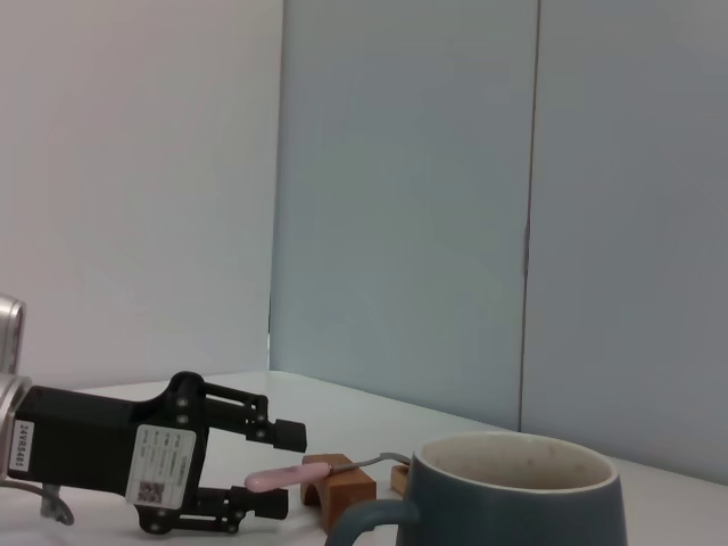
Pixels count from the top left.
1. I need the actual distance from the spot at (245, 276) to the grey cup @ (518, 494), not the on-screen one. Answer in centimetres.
72.4 centimeters
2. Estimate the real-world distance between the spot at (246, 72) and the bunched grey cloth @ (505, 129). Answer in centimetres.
no bunched grey cloth visible
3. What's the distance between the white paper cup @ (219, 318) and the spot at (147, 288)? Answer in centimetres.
no white paper cup visible
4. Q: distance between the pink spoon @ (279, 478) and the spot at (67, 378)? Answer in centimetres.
47.0 centimeters
